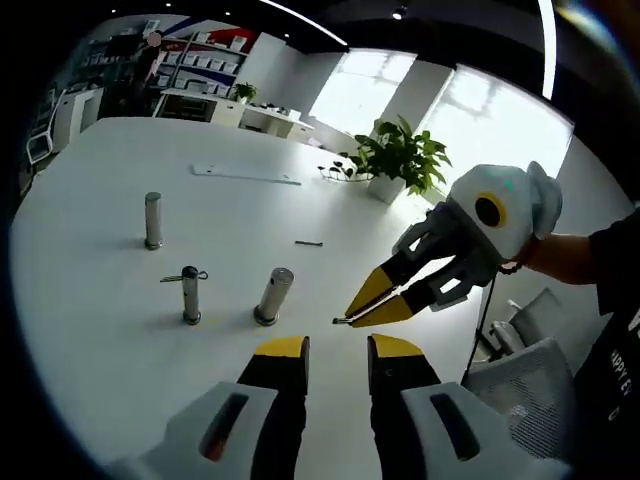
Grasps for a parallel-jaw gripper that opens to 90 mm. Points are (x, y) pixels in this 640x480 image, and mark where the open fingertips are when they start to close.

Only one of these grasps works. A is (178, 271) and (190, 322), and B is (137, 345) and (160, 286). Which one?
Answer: A

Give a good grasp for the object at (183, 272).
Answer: [[172, 318], [202, 276]]

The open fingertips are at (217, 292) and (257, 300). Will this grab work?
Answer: No

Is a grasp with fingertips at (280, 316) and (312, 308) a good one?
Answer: No

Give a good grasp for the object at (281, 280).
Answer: [[256, 299], [290, 294]]

